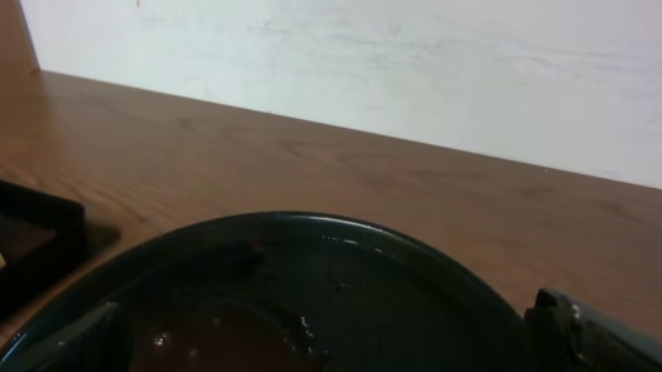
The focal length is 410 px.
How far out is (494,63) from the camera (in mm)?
532

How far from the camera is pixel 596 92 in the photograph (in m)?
0.50

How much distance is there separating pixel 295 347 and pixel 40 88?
79.9 centimetres

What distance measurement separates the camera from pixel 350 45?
593 mm

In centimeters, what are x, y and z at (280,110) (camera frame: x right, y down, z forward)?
(-8.7, -12.8, 68.8)

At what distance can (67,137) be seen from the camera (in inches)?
23.15

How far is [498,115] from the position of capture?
557 mm

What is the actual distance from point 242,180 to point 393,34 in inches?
11.40

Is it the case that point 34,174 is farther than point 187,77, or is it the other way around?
point 187,77

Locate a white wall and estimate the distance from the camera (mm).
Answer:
(424,33), 548 mm

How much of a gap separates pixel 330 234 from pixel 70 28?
2.494ft

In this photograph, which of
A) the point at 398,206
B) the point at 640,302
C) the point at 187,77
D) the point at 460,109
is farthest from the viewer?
the point at 187,77

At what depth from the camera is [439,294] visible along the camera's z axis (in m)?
0.34

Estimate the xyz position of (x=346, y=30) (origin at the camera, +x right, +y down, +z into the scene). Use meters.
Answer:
(0.022, -0.225, 0.586)

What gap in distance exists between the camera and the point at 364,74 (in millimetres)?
603

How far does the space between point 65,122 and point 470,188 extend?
24.42 inches

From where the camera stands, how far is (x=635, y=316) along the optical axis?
13.31 inches
